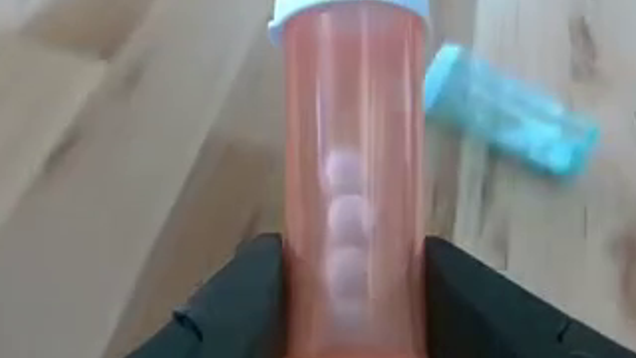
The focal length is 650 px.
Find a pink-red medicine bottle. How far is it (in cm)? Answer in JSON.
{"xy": [352, 172], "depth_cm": 9.9}
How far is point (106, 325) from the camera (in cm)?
17.2
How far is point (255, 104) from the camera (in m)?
0.232
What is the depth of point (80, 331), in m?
0.170
